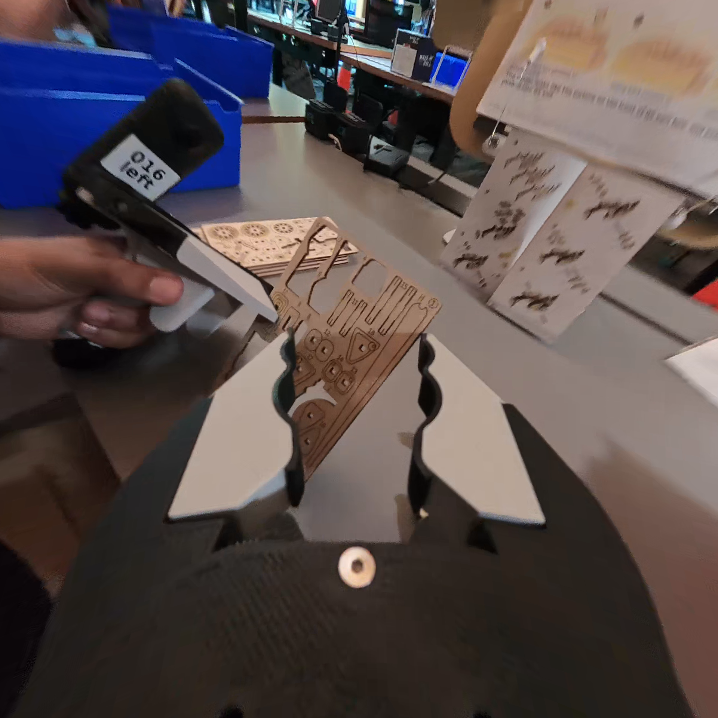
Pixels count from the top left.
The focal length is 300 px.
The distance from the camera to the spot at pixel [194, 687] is 4 cm.
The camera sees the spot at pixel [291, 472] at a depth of 7 cm.
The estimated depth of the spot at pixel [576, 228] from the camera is 32 cm.
